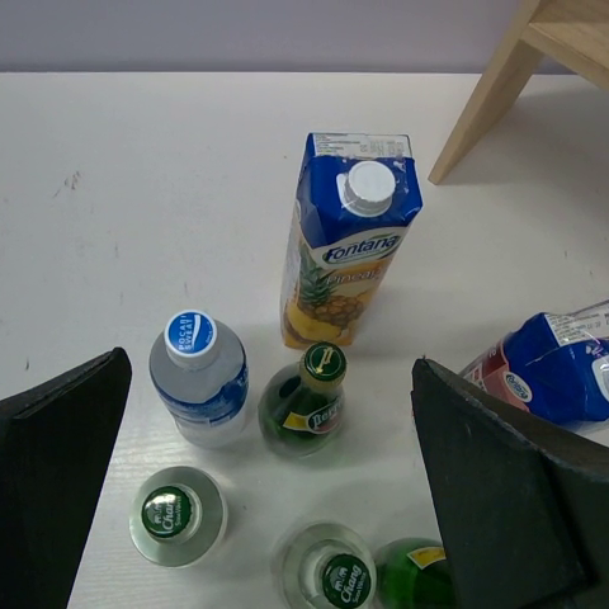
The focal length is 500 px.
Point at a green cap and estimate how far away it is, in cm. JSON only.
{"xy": [345, 576], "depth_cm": 26.6}
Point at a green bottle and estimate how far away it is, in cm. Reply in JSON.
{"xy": [412, 567], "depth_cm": 33.1}
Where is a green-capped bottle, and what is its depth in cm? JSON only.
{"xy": [303, 399], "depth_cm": 33.3}
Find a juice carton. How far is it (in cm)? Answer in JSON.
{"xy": [359, 202], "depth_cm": 29.2}
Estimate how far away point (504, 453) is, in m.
0.086
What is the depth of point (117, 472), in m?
0.433
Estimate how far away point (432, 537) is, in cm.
43.4
